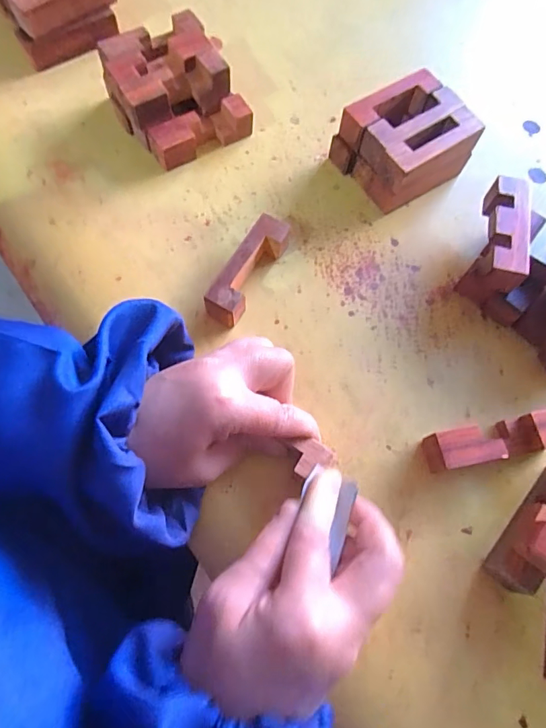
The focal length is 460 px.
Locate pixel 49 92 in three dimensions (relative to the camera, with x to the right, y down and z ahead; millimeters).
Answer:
(-175, -213, 362)

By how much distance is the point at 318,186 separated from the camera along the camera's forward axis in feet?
1.141

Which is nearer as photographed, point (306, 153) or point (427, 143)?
point (427, 143)

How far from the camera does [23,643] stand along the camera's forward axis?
0.648ft

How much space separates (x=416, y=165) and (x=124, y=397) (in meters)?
0.239

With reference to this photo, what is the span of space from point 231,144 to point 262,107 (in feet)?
0.151

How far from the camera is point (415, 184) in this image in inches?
12.52

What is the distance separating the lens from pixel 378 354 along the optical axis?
0.303 metres

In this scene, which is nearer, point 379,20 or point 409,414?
point 409,414

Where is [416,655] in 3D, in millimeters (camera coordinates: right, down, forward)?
(76, 154, 243)

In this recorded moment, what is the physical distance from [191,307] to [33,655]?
0.203 metres

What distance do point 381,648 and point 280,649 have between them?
0.090m

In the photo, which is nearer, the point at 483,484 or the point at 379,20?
the point at 483,484

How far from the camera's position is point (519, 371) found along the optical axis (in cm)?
30.3

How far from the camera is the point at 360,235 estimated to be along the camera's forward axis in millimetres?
335

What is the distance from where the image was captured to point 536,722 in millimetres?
235

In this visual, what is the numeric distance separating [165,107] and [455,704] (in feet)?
1.319

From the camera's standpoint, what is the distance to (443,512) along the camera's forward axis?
26.9 cm

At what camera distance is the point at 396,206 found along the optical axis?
341 mm

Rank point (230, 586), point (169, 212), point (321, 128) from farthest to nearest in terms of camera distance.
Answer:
point (321, 128) > point (169, 212) > point (230, 586)

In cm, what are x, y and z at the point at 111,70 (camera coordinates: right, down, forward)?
(-11.0, -20.0, 31.5)

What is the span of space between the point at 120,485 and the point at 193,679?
8.4cm

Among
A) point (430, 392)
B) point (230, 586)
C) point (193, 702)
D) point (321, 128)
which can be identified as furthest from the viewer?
point (321, 128)
